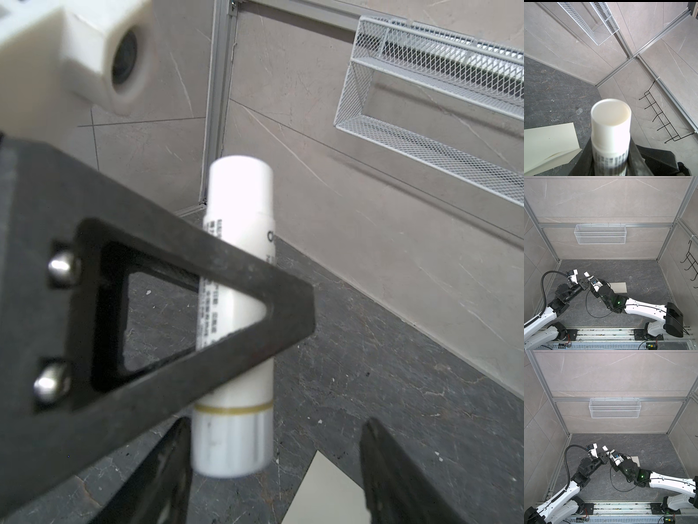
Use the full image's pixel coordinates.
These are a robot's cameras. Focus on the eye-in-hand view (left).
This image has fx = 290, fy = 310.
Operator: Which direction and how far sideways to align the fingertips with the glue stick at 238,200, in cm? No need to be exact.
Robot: left: 1 cm
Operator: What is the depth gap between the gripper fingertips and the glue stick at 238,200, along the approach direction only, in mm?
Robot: 31 mm
